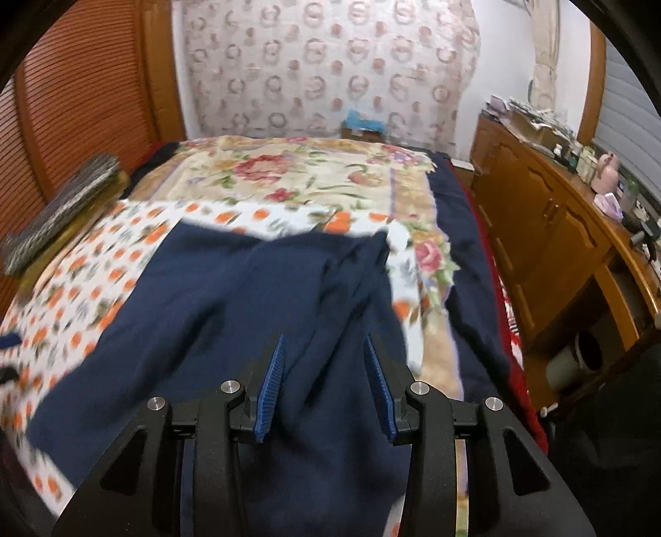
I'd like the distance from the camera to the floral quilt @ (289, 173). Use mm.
about 958 millimeters
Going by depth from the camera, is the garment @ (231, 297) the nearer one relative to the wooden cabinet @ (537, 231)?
yes
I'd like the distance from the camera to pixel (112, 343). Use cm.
about 14.4 centimeters
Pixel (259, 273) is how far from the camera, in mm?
about 175 millimeters
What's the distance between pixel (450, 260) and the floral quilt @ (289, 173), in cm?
about 68.9 centimeters
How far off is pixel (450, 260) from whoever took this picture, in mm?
about 619 millimeters
